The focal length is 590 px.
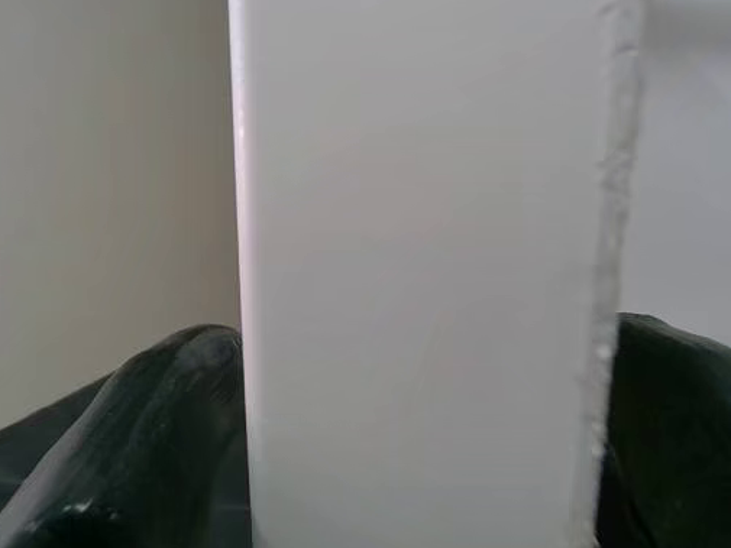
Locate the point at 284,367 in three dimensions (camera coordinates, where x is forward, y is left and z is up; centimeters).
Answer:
(6.4, 0.9, -1.0)

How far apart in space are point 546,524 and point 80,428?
0.173 ft

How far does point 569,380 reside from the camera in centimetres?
6.2

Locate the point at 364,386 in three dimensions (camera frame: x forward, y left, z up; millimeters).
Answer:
(64, 0, -12)

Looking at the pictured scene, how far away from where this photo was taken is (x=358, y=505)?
6.5cm

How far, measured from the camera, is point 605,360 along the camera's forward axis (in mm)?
63

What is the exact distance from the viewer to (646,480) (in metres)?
0.074

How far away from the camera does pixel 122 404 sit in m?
0.067

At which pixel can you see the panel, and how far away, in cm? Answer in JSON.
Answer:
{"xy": [427, 302], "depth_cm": 6.2}

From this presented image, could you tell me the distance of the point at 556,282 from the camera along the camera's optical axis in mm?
61

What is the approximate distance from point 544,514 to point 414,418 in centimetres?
1.8

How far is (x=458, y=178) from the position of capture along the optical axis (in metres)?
0.060

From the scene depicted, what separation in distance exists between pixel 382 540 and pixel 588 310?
1.34 inches

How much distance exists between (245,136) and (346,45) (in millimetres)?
14

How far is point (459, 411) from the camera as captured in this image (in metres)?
0.064
